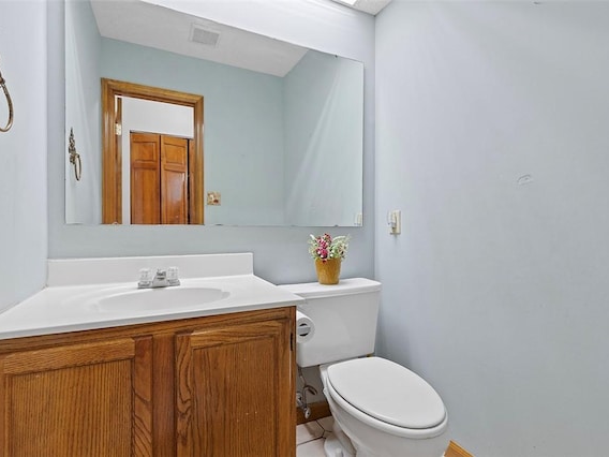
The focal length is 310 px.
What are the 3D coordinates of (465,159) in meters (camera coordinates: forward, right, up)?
(1.31, 0.66, 0.28)

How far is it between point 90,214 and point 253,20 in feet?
3.81

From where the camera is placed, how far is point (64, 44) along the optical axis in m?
1.17

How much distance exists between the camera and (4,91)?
751 mm

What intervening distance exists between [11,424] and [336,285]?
1.18 meters

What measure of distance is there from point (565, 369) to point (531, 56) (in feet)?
3.37

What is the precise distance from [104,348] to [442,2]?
72.1 inches

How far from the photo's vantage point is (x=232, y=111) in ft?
4.84

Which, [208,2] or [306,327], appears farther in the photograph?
[208,2]

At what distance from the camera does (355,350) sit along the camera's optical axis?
59.8 inches

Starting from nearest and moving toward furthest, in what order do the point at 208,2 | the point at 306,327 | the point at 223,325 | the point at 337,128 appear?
the point at 223,325
the point at 306,327
the point at 208,2
the point at 337,128

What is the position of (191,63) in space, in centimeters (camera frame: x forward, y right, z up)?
(139, -51, 74)

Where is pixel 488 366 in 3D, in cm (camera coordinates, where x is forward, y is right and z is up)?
(123, 70, -53)

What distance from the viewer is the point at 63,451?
70 cm

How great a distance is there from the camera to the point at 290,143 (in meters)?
1.61

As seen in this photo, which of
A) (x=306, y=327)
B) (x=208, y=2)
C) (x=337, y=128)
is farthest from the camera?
(x=337, y=128)

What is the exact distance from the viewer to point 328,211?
171 cm

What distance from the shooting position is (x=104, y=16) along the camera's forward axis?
4.08ft

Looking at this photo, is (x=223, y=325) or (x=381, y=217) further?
(x=381, y=217)

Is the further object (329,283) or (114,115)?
(329,283)

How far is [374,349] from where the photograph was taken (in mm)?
1720

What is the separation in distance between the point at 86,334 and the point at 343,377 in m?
0.93

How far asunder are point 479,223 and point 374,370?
731 mm
